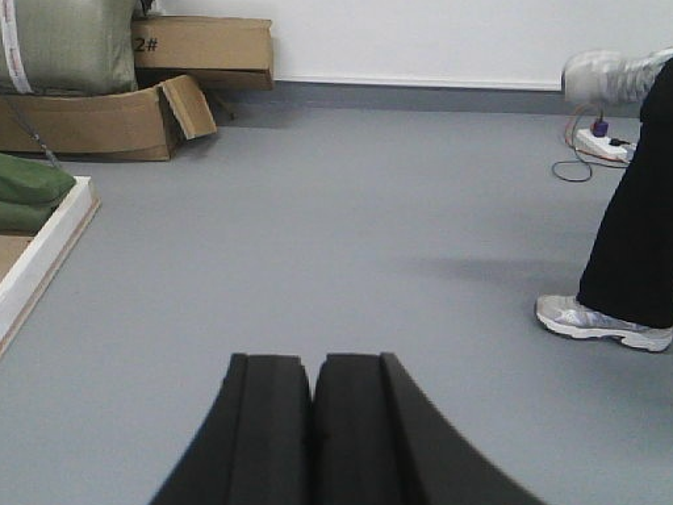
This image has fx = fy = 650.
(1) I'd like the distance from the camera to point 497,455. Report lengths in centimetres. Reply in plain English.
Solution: Maybe 125 centimetres.
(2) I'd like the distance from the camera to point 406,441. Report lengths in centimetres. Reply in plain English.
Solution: Maybe 10 centimetres.
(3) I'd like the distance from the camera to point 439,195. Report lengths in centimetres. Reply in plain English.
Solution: Maybe 209 centimetres.
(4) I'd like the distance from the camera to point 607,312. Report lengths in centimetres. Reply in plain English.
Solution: Maybe 149 centimetres.
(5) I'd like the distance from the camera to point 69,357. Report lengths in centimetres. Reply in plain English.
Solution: Maybe 141 centimetres.
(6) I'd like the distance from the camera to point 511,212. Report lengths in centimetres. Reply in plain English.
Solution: Maybe 202 centimetres.
